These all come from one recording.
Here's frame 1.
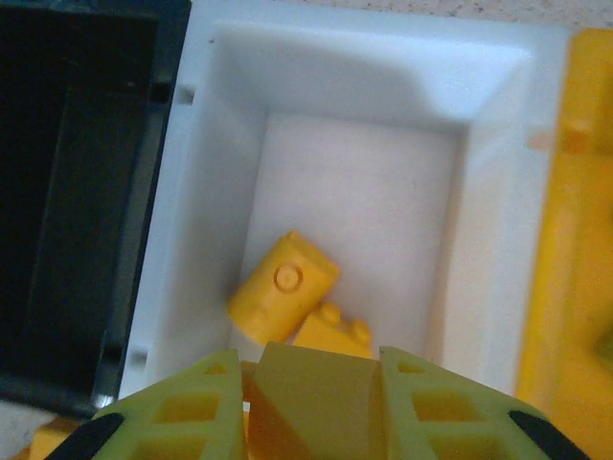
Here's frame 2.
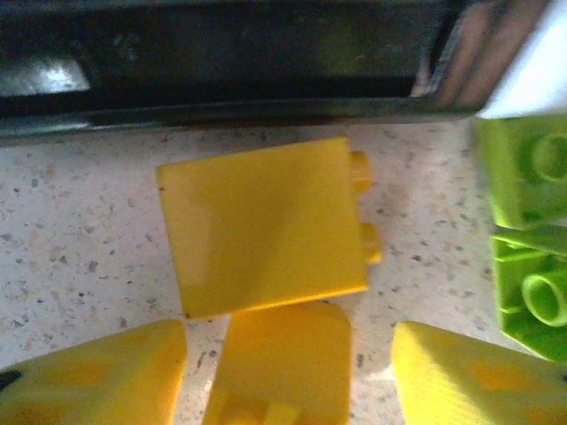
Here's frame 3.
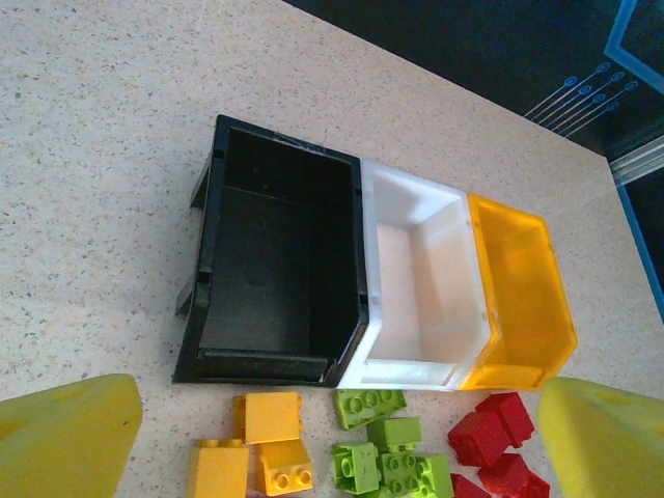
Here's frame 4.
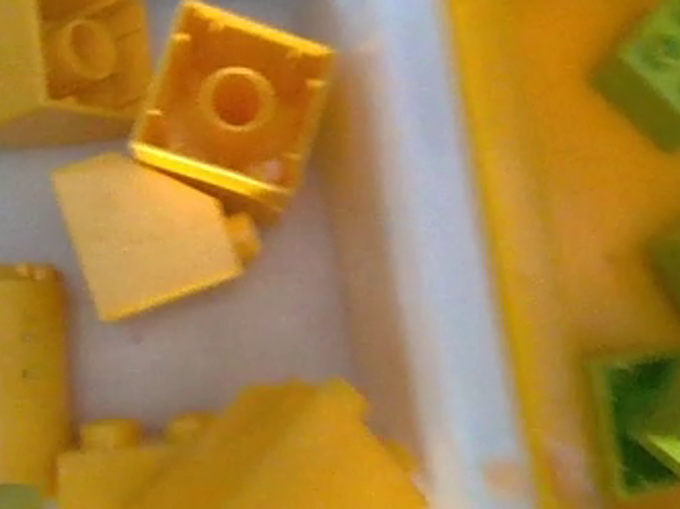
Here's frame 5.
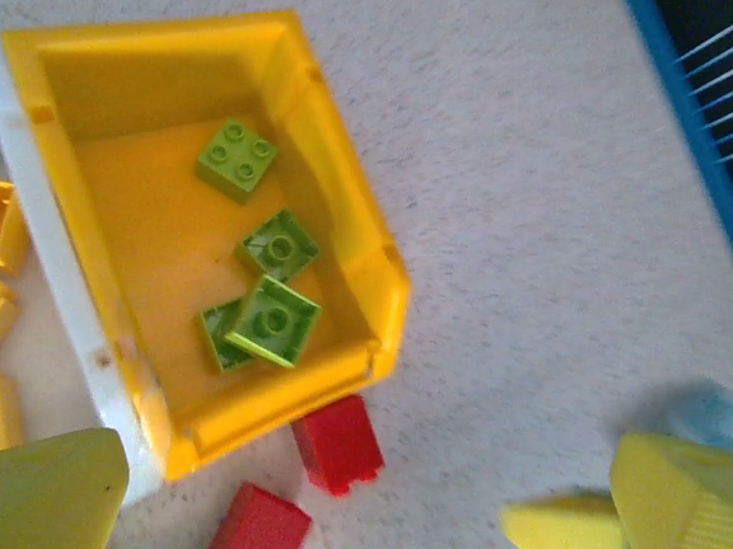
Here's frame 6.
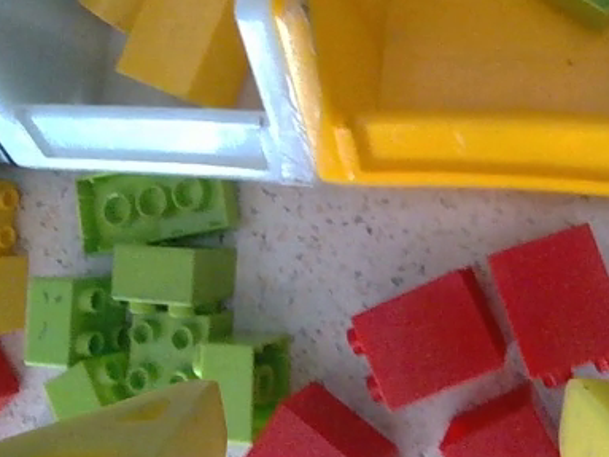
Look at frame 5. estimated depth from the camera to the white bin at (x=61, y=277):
166 mm.
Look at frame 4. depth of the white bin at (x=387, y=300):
145 mm.
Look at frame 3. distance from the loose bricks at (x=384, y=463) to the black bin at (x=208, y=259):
212 mm.
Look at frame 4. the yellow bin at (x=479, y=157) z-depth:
125 mm.
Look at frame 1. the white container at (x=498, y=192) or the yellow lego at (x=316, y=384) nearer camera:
The yellow lego.
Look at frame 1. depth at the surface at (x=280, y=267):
164 mm.
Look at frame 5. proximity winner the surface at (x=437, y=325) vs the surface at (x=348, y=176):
The surface at (x=348, y=176).
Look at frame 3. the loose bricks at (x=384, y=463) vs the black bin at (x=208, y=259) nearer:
The black bin.
